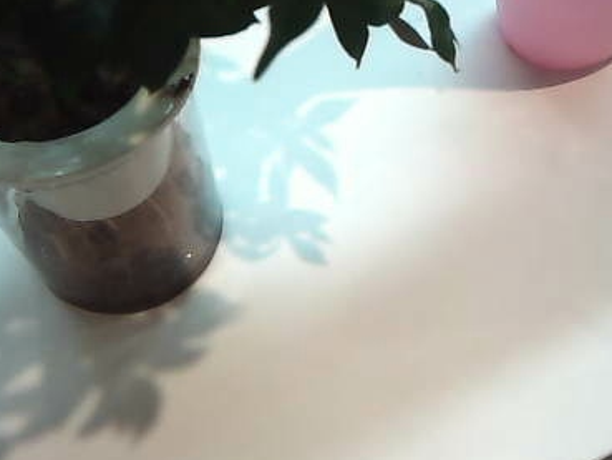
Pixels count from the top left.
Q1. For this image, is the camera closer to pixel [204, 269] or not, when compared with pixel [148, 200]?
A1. no

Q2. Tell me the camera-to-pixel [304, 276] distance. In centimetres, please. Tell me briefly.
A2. Pixel [304, 276] sits about 37.9 cm away.

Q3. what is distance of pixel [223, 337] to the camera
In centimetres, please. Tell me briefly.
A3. Somewhere near 36.6 cm.

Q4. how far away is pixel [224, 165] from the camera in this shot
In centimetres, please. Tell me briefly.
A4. Around 41.0 cm.

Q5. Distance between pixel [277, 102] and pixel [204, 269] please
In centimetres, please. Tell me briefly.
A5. Around 11.1 cm, point to point.

